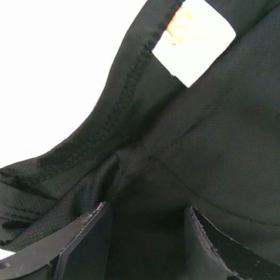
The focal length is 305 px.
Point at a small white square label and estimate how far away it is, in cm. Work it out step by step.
Location: (193, 39)
Edges: (167, 69), (216, 11)
Size in pixels = √((216 − 167)² + (69 − 11)²) = 76 px
Actual size ≈ 3.0 cm
Depth = focal length × actual size / size in pixels = 305 × 3.0 / 76 = 12.0 cm
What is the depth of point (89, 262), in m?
0.11
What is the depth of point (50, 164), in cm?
13.8
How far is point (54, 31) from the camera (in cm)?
12.9
